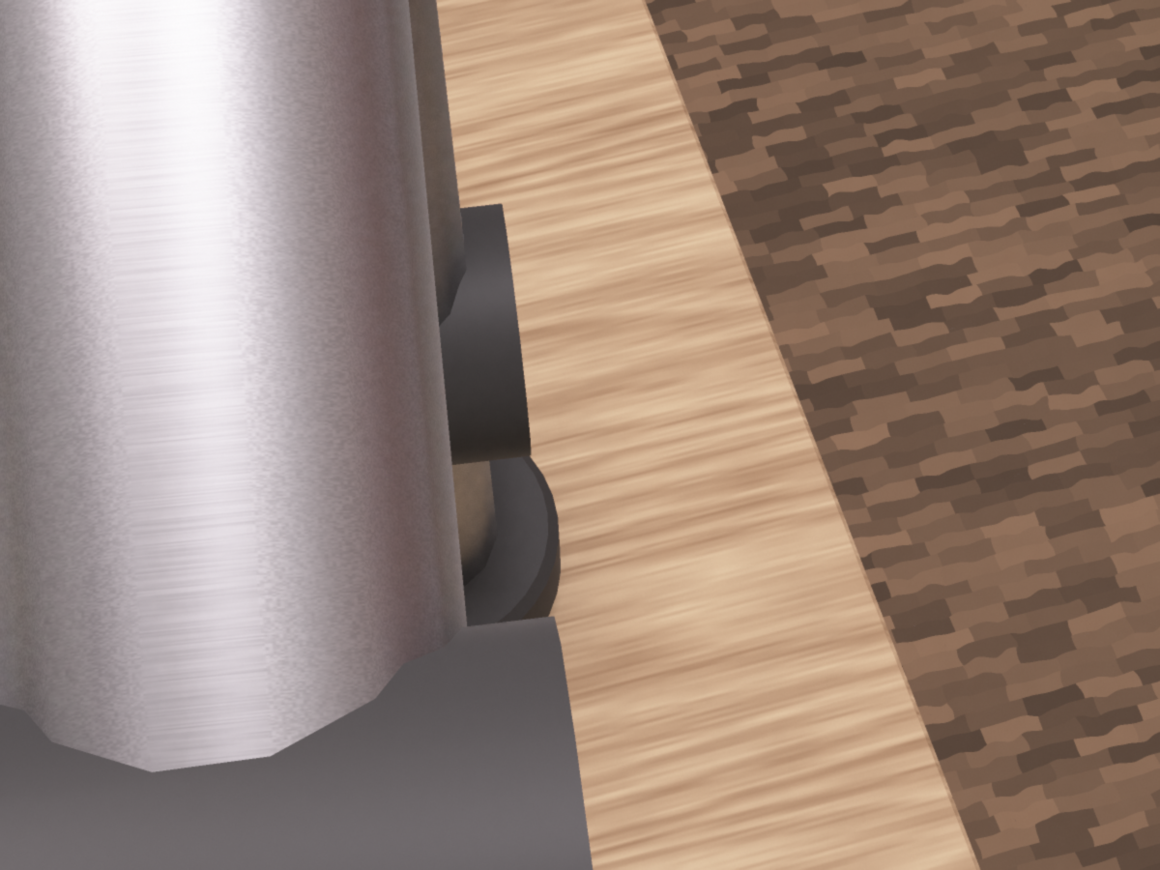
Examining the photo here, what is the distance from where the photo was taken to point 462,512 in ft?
2.71

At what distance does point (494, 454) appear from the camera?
76.1cm

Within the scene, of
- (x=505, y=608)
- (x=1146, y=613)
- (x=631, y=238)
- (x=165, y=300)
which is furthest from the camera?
(x=1146, y=613)

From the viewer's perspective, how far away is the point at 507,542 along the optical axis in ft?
2.88

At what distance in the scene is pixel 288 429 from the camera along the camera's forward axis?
297mm

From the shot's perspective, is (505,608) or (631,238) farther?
(631,238)

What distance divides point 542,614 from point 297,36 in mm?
592

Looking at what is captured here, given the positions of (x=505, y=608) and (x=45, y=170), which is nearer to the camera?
(x=45, y=170)

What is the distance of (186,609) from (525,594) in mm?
578

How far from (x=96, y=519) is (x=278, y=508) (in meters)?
0.02

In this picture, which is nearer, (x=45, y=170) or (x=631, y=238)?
(x=45, y=170)

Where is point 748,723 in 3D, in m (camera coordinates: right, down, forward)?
(0.066, 0.113, 0.875)

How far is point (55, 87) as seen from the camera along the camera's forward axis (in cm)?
30.4

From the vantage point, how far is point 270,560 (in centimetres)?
29.2

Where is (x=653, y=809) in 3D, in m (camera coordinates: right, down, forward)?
(0.028, 0.143, 0.858)

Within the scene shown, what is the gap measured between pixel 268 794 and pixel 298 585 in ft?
0.09

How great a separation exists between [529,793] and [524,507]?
1.984 ft

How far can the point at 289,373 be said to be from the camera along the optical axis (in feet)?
0.98

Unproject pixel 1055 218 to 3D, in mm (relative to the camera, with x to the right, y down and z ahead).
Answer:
(428, -194, 2020)

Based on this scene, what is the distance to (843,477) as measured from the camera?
1.89 metres

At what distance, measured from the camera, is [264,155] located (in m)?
0.30

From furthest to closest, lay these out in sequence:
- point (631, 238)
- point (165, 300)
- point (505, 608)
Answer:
1. point (631, 238)
2. point (505, 608)
3. point (165, 300)

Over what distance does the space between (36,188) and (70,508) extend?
0.145 feet
